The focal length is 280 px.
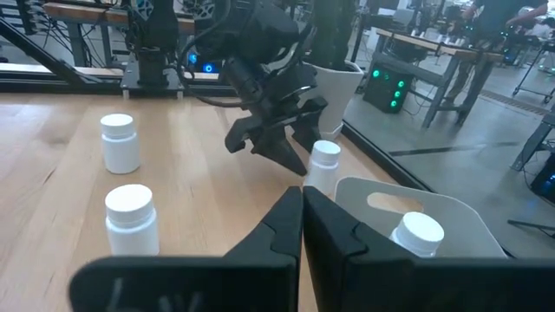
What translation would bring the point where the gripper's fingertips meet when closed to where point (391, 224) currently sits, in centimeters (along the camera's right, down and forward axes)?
(11.8, 5.9, 20.4)

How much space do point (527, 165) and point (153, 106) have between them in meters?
3.377

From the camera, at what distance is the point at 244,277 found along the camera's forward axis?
0.034 meters

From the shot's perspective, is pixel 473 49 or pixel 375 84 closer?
pixel 473 49

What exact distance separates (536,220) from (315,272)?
2.673m

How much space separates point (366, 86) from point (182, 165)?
3.791 metres

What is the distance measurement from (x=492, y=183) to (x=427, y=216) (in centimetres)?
271.7

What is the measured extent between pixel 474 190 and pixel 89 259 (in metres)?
2.657

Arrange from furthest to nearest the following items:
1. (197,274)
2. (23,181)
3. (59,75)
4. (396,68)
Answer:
(396,68) → (59,75) → (23,181) → (197,274)

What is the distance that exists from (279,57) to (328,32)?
12.2cm

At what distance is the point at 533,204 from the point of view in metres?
2.162

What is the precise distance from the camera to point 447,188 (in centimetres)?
220.3

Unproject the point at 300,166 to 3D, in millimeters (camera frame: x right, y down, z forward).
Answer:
(33, 15, 382)

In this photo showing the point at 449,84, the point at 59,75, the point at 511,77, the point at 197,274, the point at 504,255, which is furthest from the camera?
the point at 511,77

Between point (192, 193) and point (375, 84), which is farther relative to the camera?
point (375, 84)

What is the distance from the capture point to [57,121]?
460mm

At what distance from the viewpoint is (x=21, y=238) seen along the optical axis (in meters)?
0.264

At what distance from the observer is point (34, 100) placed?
0.514 m

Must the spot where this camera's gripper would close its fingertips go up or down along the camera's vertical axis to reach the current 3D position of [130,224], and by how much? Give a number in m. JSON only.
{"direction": "down", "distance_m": 0.038}

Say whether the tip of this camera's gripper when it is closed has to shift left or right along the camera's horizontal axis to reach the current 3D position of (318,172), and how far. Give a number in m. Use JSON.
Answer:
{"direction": "right", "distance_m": 0.046}

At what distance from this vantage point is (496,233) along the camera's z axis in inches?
70.61

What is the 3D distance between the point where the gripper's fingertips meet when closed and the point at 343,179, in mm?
190

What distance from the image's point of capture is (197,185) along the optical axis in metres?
0.373

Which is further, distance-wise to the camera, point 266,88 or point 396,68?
point 396,68

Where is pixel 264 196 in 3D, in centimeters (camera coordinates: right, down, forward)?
(-1.5, 5.4, 37.5)

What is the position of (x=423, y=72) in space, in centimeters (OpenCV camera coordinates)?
(174.0, -98.5, 330.2)

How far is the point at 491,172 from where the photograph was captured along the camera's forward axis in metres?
2.532
